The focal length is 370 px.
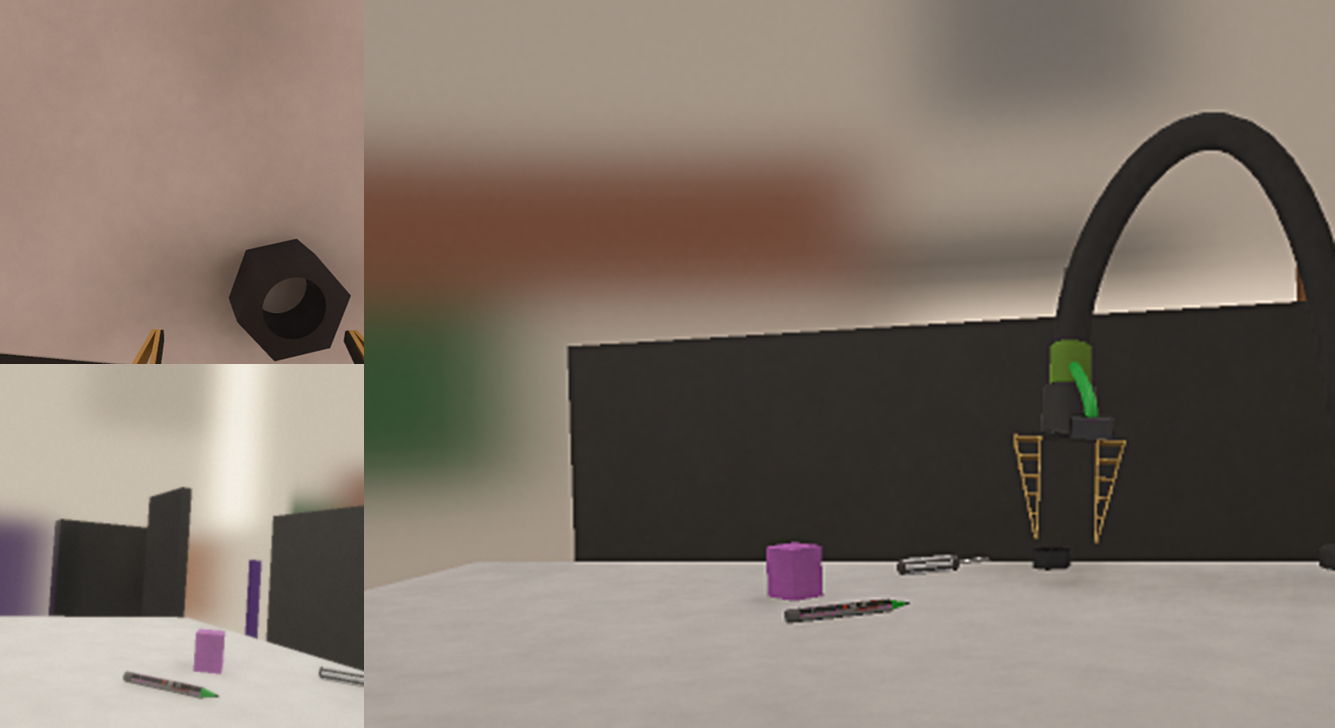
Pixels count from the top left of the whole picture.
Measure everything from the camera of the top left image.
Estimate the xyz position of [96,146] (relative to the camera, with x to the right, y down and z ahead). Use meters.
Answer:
(-0.033, -0.014, 0.146)

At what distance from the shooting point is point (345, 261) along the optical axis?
0.511 feet

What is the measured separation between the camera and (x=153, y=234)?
0.15 metres

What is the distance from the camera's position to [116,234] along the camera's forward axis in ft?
0.49

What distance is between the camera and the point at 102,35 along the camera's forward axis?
0.461ft

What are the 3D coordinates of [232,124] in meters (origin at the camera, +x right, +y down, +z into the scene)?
(0.020, -0.023, 0.146)

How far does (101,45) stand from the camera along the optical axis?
14.1 centimetres

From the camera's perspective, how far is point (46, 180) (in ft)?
0.48

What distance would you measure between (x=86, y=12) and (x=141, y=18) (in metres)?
0.02

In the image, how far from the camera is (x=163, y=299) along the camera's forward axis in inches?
6.12

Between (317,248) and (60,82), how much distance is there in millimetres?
124

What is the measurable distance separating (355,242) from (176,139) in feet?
0.29

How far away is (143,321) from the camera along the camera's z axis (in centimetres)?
15.6

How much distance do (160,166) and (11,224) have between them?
0.06 m

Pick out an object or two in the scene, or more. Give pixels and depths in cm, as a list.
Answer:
- nut [298,321]: 14.7 cm
